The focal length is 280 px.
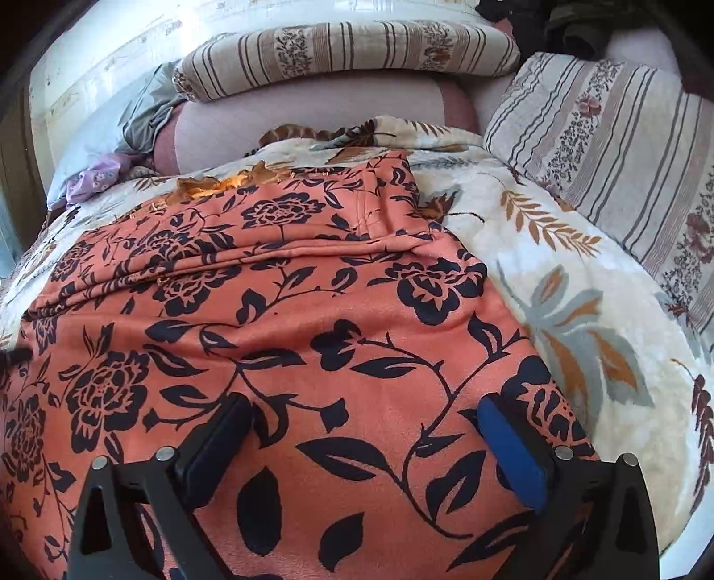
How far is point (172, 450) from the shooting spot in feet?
0.209

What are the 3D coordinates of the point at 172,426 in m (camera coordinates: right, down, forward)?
(-0.085, 0.050, 0.093)

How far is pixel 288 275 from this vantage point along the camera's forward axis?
0.172 metres

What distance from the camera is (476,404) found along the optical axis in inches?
4.14

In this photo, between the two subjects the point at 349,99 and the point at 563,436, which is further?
the point at 349,99

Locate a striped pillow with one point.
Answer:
(616, 147)

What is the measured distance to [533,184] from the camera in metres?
0.351

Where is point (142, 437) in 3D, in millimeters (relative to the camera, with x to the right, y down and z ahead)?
(-100, 56, 86)

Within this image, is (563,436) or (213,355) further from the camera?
(213,355)

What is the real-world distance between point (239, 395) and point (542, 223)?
1.061ft

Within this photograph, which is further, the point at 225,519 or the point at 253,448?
the point at 253,448

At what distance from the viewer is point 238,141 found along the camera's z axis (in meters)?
0.458

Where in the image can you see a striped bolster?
(348, 49)

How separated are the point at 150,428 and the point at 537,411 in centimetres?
17.2

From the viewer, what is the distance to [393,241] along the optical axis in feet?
0.603

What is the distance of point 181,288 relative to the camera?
0.163m

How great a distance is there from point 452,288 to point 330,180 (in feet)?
0.573

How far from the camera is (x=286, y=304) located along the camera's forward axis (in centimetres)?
15.3

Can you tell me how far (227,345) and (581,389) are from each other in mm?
171
